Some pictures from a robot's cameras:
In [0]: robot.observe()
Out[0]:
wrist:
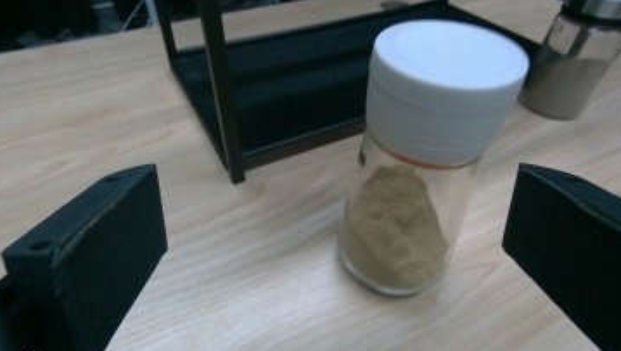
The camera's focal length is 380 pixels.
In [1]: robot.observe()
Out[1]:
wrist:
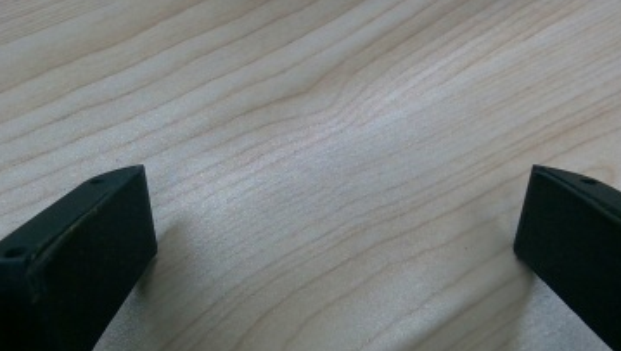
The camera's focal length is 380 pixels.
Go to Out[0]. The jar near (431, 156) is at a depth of 5.8 in.
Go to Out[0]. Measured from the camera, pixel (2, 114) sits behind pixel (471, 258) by 4.5 in.
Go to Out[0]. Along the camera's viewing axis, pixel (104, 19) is 85.1 in out.
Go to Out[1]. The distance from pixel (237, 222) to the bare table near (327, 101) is 2.2 in.
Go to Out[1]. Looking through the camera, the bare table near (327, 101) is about 5.6 in away.
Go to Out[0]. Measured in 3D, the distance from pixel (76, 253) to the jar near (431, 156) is 4.8 in.
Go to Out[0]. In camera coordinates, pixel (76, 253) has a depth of 2.5 in.
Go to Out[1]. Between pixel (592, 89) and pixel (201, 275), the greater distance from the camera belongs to pixel (592, 89).
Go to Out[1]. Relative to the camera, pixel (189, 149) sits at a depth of 5.2 in.
